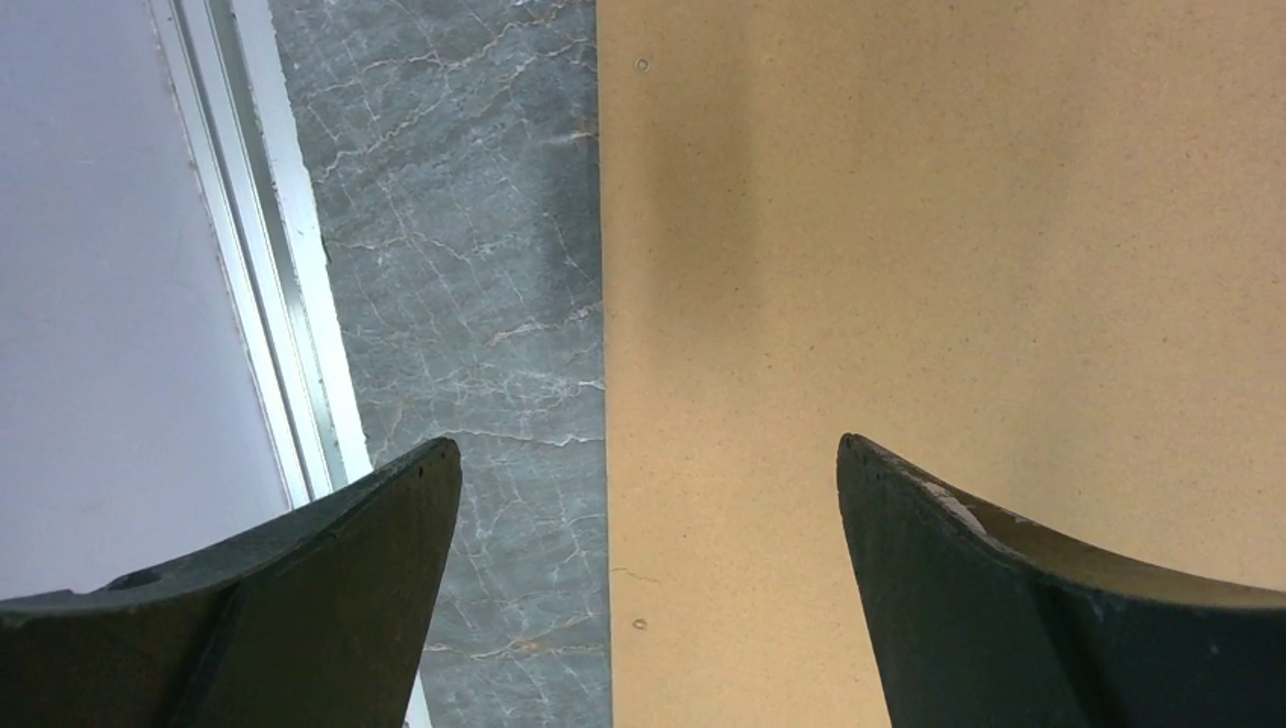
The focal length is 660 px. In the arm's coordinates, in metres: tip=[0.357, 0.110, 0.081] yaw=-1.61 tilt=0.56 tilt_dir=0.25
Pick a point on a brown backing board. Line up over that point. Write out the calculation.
Brown backing board: at (944, 219)
Spot straight below the gripper: (684, 352)
Offset right in the picture ~ 0.074 m
Offset up in the picture ~ 0.044 m
Picture right, in the arm's axes = (cos(yaw), sin(yaw)) = (cos(-1.61), sin(-1.61)) = (-0.039, -0.999)
Picture up, in the arm's axes = (-sin(yaw), cos(yaw)) = (0.999, -0.039)
Move = offset right * picture right + offset up * picture up = 0.074 * (-0.039, -0.999) + 0.044 * (0.999, -0.039) = (0.041, -0.076) m
Goal = tip + move = (0.357, 0.110) + (0.041, -0.076) = (0.398, 0.034) m
Length of the move = sqrt(0.041**2 + (-0.076)**2) = 0.086 m
Lined up already (within 0.02 m)? 0.086 >= 0.02, so no
